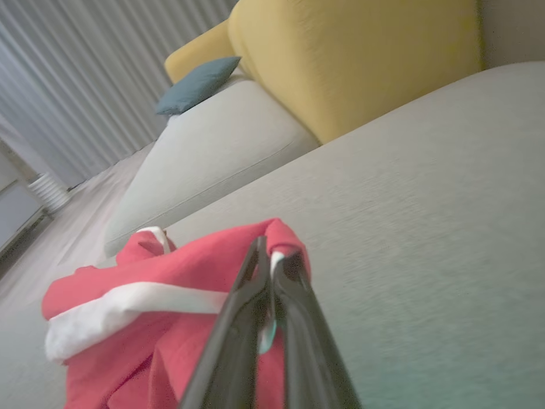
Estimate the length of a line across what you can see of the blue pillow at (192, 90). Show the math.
Actual size ≈ 51.9 cm
Edges: (163, 114), (234, 56)
Size in the image = sqrt((234 - 163)^2 + (114 - 56)^2) = 92 px
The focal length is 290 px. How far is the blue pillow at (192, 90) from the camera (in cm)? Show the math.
Distance = focal length * actual size / size in the image = 290 * 51.9 / 92 = 163.6 cm
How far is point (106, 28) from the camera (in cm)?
293.0
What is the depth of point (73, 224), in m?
2.255
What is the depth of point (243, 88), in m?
1.257
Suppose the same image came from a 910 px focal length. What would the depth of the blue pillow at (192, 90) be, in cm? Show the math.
Distance = focal length * actual size / size in the image = 910 * 51.9 / 92 = 513.4 cm
